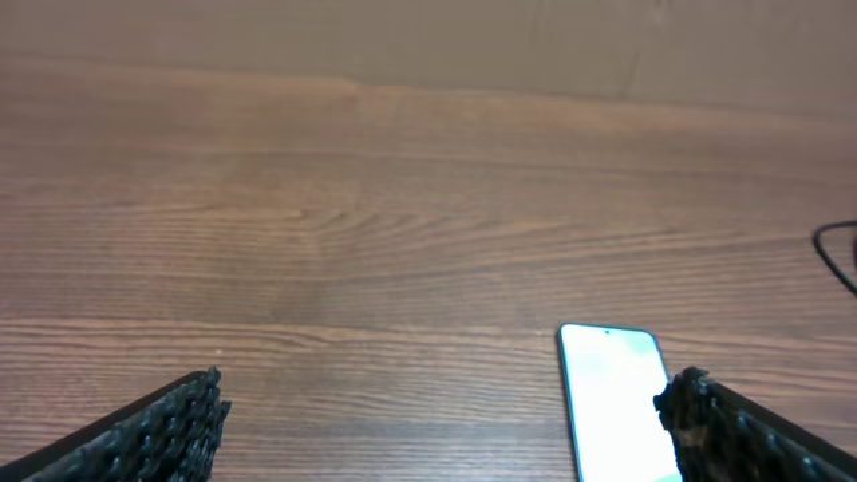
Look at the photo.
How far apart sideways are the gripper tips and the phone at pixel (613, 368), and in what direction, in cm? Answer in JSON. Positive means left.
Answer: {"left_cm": -13.4}
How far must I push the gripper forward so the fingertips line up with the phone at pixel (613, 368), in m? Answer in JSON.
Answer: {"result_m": 0.172}
